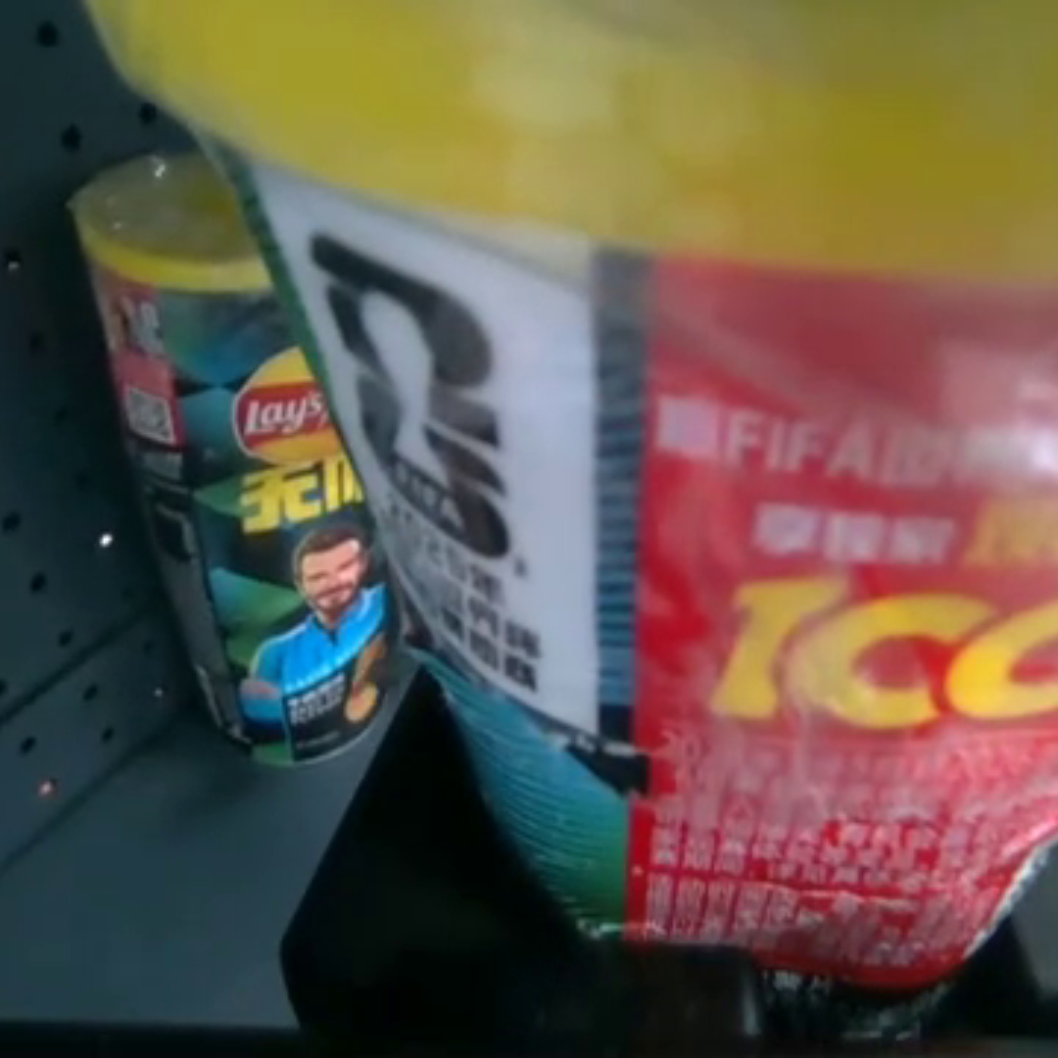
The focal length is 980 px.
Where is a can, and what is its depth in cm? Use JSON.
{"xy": [254, 501], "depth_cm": 26.5}
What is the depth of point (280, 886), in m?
0.315
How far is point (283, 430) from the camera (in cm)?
25.5
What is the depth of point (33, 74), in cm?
22.7
